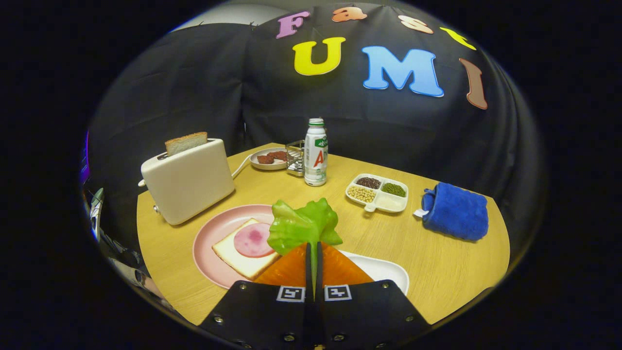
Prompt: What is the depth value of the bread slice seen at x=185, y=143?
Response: About 24.9 cm from the camera.

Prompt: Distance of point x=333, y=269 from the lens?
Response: It's about 9.3 cm away.

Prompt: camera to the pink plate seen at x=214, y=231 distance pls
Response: I'd estimate 24.7 cm.

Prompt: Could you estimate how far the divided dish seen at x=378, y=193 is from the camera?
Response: Maybe 37.8 cm.

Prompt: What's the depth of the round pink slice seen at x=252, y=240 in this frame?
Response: 22.3 cm, roughly.

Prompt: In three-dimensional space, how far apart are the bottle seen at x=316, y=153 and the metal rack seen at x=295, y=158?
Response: Around 11.2 cm, point to point.

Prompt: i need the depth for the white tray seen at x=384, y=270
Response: The white tray seen at x=384, y=270 sits about 18.3 cm away.

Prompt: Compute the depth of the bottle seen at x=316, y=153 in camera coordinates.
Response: Roughly 39.9 cm from the viewpoint.

